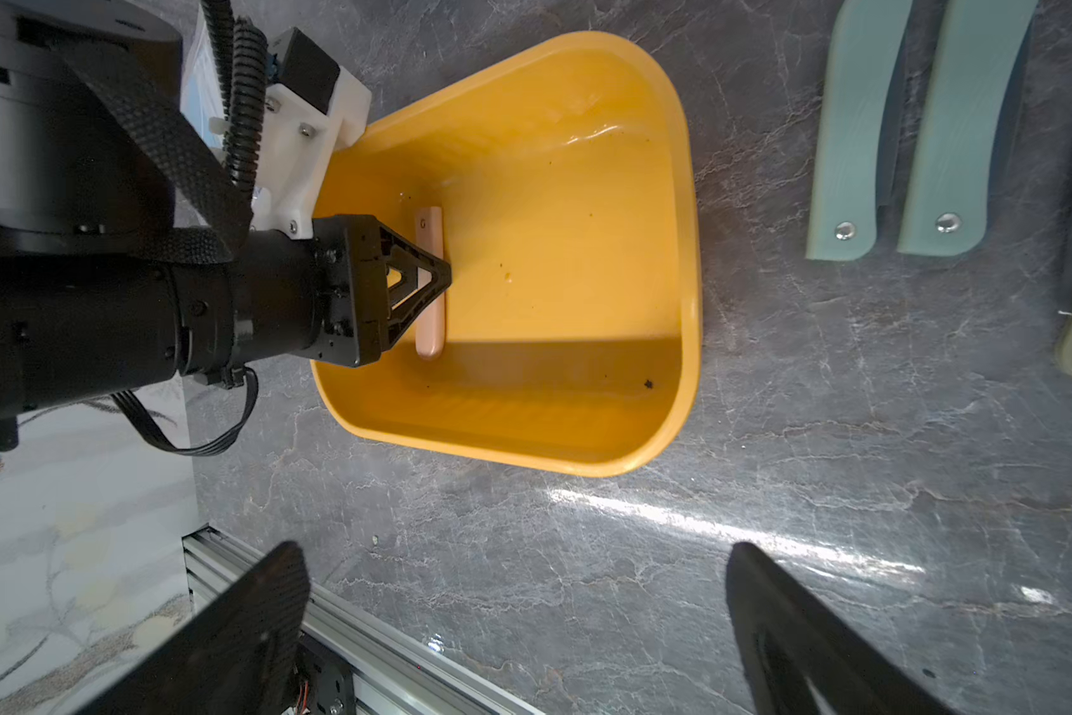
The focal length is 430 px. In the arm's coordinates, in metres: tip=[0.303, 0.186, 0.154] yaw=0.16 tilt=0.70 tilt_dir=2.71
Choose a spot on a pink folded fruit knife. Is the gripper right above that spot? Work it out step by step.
Pink folded fruit knife: at (430, 336)
Spot straight below the gripper: (636, 451)
Error right in the picture ≈ -0.165 m
Error up in the picture ≈ 0.022 m
Picture right, in the arm's axes = (cos(yaw), sin(yaw)) = (cos(0.16), sin(0.16)) = (0.987, 0.159)
Picture up, in the arm's axes = (-sin(yaw), cos(yaw)) = (-0.159, 0.987)
Move = error right × picture right + error up × picture up = -0.165 × (0.987, 0.159) + 0.022 × (-0.159, 0.987) = (-0.166, -0.005) m
Goal = tip + move = (0.303, 0.186) + (-0.166, -0.005) = (0.137, 0.181) m
Length of the move = √((-0.166)² + (-0.005)²) = 0.166 m
Lined up (within 0.02 m)? 0.166 ≥ 0.02, so no
